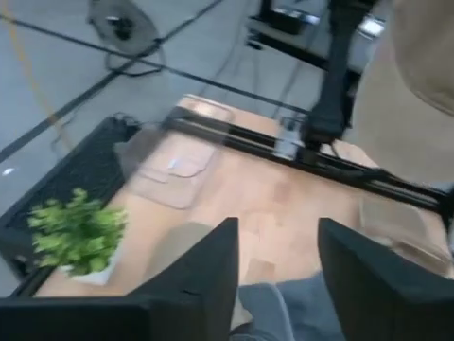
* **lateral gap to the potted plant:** left 235 mm
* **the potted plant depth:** 406 mm
